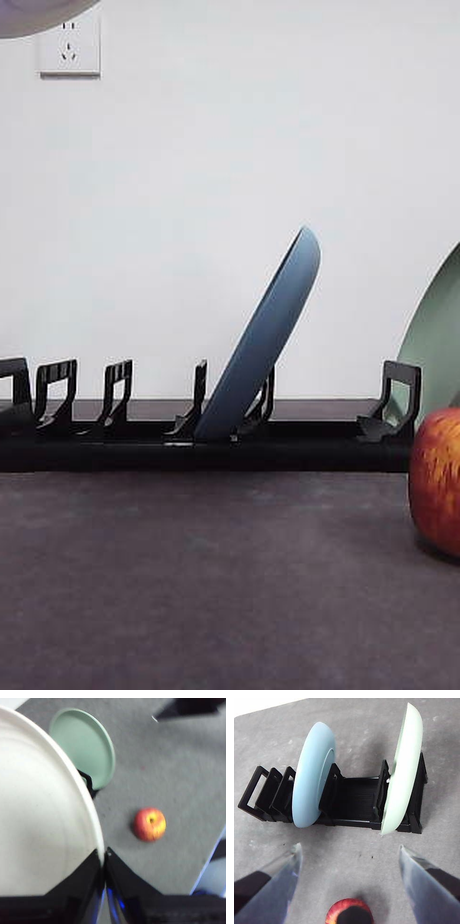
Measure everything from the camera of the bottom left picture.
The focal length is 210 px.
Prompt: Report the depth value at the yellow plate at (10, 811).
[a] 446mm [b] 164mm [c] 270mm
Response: [b] 164mm

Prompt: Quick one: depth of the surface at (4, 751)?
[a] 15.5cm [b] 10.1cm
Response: [a] 15.5cm

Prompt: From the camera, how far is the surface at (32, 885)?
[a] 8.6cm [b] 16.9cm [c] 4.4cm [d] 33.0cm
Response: [b] 16.9cm

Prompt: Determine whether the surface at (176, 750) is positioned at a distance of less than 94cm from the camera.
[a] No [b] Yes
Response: [b] Yes

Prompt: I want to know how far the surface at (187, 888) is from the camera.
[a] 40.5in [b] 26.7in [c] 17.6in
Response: [c] 17.6in

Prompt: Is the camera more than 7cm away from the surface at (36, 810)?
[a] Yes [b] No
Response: [a] Yes

